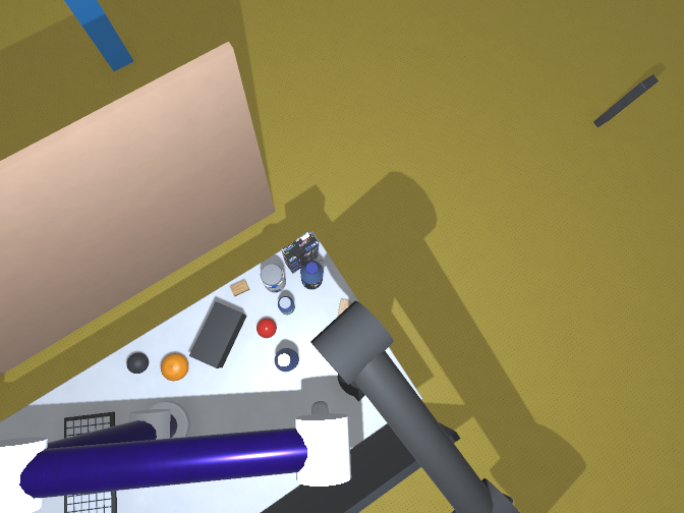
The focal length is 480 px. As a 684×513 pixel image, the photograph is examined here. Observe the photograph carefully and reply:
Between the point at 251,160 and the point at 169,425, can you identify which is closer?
the point at 169,425

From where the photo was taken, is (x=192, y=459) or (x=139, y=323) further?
(x=139, y=323)

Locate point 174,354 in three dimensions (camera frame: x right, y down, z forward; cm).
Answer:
(-45.6, 26.7, 129.8)

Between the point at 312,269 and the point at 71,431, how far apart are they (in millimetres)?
782

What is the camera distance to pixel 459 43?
98.13 inches

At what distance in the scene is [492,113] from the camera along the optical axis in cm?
242.1

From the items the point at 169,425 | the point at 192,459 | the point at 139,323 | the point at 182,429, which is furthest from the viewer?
the point at 139,323

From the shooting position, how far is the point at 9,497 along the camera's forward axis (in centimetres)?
71.9

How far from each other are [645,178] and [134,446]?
255.3 centimetres

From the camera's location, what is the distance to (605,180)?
7.819ft

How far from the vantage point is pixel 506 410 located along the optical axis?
2.127 metres

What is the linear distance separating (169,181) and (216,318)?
44.1 centimetres

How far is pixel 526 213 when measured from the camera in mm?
2323

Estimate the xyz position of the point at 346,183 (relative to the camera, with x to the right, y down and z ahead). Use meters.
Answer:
(0.022, -0.349, 2.298)

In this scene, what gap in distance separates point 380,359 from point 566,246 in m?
1.909

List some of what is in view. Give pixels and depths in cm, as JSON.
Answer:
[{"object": "box", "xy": [300, 251], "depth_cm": 124.2}, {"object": "ball", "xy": [266, 328], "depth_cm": 132.0}, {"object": "jar", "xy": [273, 278], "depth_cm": 126.7}]

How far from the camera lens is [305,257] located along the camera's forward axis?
131.1 centimetres

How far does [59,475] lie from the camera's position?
74.1 centimetres
